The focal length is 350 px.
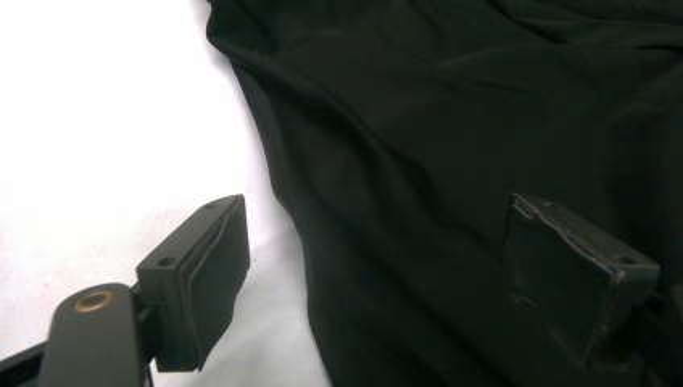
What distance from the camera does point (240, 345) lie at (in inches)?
4.28

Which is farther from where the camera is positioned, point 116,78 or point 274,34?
point 274,34

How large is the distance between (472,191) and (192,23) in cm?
15.2

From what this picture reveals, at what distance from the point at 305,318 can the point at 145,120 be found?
9.9 cm

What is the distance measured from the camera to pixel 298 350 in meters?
0.11

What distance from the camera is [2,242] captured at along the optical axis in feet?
0.36

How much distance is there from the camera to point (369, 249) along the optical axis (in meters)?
0.13

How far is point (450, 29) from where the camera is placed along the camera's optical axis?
201 mm

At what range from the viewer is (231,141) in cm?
14.0

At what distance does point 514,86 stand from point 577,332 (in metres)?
0.16

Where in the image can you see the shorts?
[451,162]

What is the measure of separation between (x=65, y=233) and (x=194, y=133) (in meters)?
0.06

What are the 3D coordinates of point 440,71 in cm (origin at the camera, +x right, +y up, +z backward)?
(5.3, 6.5, -18.7)

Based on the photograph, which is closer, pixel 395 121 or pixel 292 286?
pixel 292 286

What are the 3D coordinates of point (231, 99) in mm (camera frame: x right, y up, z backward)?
(-47, 40, -149)

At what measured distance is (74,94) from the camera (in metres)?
0.14

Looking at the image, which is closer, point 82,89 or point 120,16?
point 82,89

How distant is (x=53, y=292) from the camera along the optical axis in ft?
0.35
